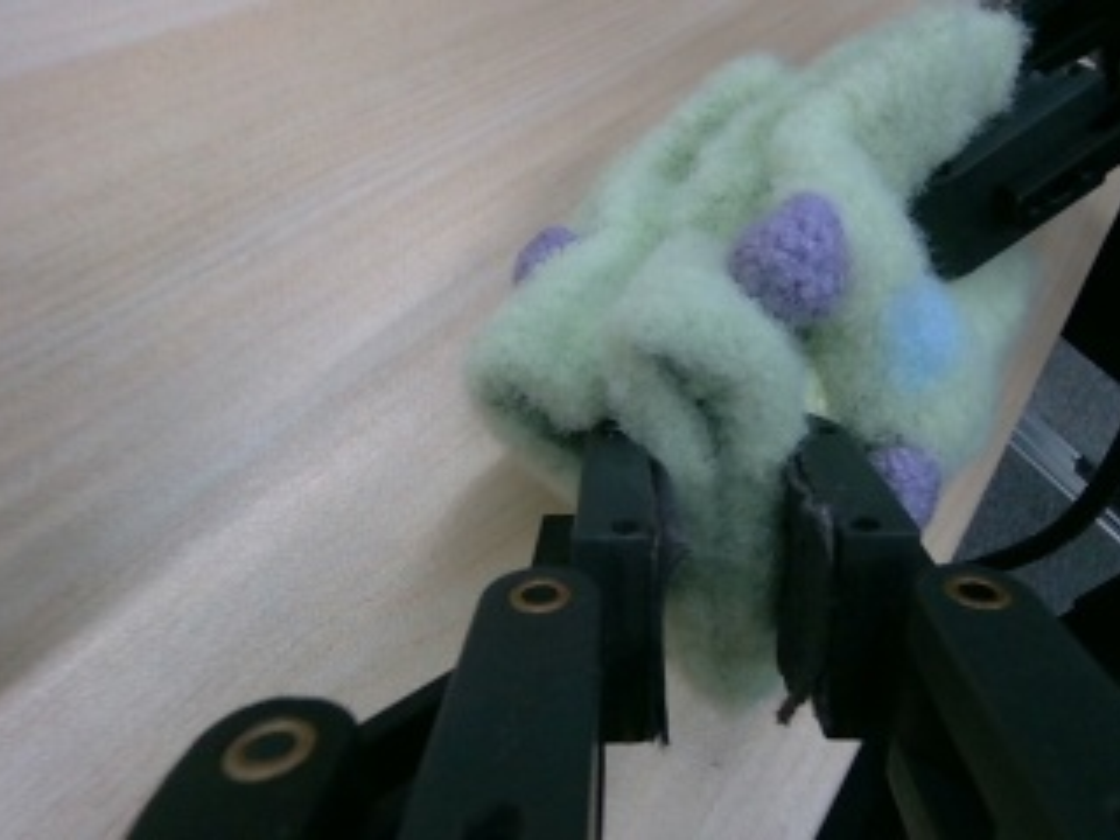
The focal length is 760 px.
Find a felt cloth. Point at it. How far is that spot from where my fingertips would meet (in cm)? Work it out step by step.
Where the fingertips would meet: at (715, 470), depth ~ 11.4 cm
Felt cloth: at (729, 306), depth ~ 8.8 cm
Forward = object depth - fingertip depth = 8.8 - 11.4 = -2.6 cm
Right of the fingertips ~ -0.1 cm
Down from the fingertips ~ -2.1 cm
Straight-line distance = sqrt(forward**2 + right**2 + down**2) = sqrt((-2.6)**2 + (-0.1)**2 + (-2.1)**2) = 3.3 cm
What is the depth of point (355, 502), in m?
0.122
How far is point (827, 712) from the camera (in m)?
0.077
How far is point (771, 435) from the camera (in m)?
0.091
